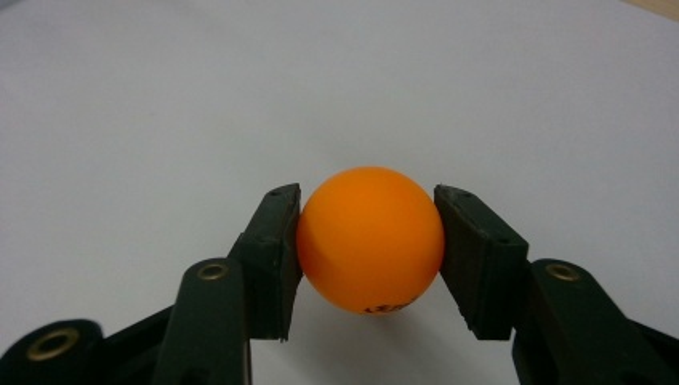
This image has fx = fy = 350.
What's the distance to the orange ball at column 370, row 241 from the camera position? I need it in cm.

Around 7.5 cm.

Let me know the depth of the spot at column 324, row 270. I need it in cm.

Around 7.9 cm.

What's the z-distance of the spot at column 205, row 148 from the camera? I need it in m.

Around 0.167 m.

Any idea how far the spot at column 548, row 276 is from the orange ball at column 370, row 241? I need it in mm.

Around 35 mm.

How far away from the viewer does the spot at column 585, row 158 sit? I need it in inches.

Around 6.5 in.

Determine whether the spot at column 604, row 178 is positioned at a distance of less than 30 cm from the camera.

Yes.

